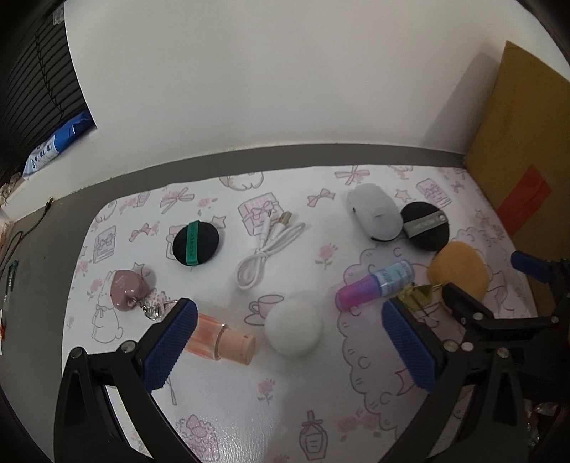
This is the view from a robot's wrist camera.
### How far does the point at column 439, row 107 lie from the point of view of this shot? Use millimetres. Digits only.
206

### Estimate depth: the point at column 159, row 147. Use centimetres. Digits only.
22.8

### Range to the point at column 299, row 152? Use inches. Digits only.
9.7

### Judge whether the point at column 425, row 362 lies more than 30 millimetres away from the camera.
Yes

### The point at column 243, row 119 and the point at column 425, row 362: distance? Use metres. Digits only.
0.263

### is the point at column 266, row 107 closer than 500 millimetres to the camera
Yes

